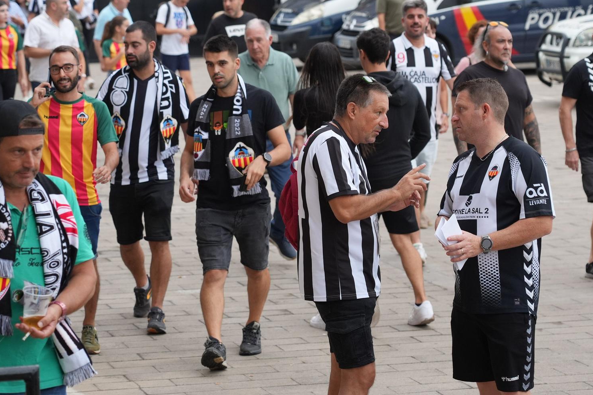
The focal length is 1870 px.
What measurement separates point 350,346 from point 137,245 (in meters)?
4.70

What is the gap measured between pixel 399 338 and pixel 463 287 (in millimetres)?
4077

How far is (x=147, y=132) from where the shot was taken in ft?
39.7

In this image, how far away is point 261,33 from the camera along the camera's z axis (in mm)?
14993

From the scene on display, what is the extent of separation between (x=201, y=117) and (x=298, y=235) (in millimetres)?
3028

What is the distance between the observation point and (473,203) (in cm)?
801

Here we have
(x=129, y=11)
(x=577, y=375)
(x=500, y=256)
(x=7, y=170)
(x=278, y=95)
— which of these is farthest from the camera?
(x=129, y=11)

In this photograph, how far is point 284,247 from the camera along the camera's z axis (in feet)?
50.3

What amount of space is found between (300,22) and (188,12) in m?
9.48

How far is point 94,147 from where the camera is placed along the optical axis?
11744 millimetres

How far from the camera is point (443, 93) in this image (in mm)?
17590

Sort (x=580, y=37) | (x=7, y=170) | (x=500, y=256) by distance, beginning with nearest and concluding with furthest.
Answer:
1. (x=7, y=170)
2. (x=500, y=256)
3. (x=580, y=37)

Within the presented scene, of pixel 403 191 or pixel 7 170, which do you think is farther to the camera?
pixel 403 191

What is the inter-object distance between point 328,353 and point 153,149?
1.80m

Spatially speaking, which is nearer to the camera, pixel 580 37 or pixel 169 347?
pixel 169 347

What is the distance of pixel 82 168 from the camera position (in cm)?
1165

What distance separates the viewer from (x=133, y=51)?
12.0 m

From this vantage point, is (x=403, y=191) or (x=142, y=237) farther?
(x=142, y=237)

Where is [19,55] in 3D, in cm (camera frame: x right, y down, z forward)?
(-453, -232, 3064)

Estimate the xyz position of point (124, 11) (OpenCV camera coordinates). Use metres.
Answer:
(-2.58, -2.80, 28.11)

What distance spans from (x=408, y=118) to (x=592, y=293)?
2.19 meters

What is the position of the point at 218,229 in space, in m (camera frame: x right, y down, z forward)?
(-0.47, 0.19, 11.28)

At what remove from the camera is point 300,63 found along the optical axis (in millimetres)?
41205
